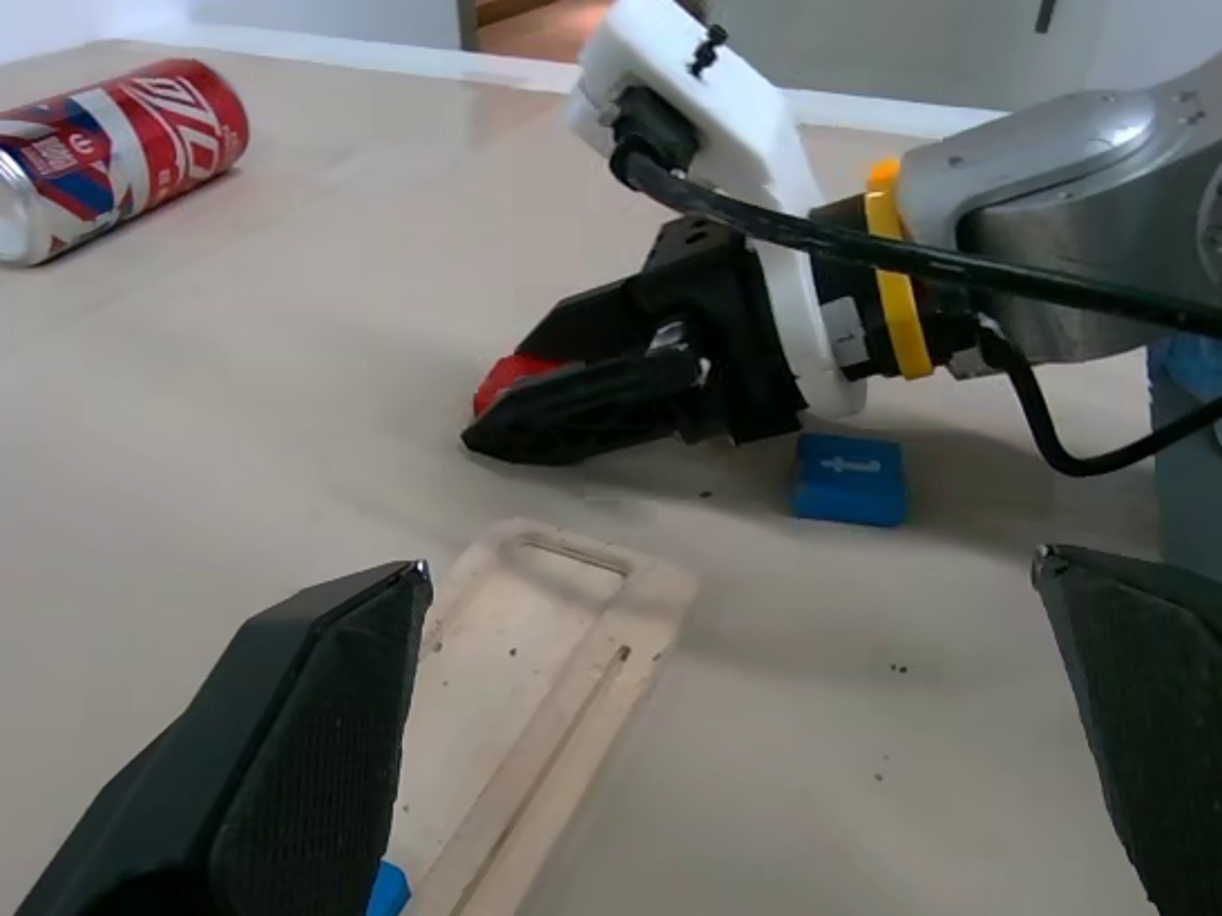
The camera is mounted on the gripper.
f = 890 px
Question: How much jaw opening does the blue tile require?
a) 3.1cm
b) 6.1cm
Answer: a)

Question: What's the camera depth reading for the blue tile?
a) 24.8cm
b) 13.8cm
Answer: a)

